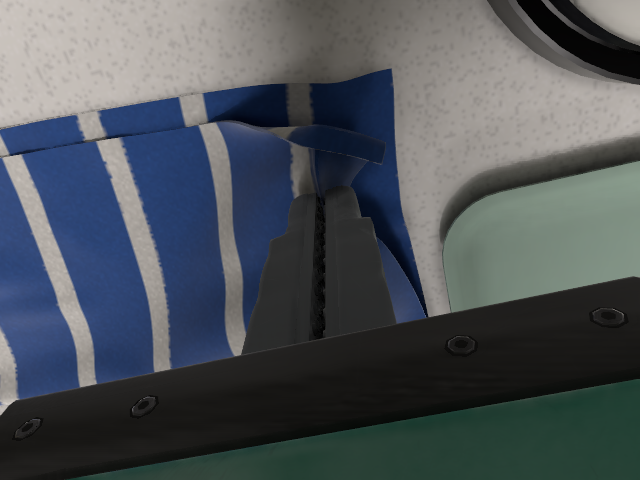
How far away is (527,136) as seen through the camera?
211 mm

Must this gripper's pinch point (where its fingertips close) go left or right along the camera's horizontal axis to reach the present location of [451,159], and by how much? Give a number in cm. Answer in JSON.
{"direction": "right", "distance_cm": 5.9}

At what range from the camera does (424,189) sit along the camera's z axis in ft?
0.725

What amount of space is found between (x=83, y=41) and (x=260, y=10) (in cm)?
8.0

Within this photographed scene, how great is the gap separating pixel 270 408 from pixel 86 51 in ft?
0.652

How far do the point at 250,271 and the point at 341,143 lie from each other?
0.081 metres

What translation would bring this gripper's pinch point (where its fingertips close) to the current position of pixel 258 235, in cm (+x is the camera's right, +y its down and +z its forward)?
(-3.1, 0.7, 2.0)

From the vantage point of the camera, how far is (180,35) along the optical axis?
0.198m

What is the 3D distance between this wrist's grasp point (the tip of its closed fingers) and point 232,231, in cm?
5.3

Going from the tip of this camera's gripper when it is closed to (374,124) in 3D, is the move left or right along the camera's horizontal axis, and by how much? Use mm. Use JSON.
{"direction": "right", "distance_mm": 22}

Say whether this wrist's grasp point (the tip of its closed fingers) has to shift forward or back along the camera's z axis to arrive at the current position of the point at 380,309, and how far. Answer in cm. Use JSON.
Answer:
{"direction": "back", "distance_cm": 8.7}

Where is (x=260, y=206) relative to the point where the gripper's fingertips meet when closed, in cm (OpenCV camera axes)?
(-3.0, -0.6, 1.6)

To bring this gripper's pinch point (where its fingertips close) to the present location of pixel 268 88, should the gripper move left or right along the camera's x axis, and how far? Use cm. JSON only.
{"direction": "left", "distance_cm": 2.6}

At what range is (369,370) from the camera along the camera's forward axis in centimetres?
6.7

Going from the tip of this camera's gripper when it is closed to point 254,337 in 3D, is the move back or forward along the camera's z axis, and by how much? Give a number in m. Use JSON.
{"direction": "back", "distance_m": 0.085}

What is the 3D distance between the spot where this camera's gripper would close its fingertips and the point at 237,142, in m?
0.057

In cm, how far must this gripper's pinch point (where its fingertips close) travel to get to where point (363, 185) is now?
4.2

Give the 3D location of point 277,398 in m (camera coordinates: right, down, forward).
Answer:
(-0.006, 0.023, 0.067)

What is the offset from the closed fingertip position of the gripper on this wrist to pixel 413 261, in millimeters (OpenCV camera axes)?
(45, 20, 48)

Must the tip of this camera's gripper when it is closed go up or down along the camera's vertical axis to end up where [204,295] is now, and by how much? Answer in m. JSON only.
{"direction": "down", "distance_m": 0.037}
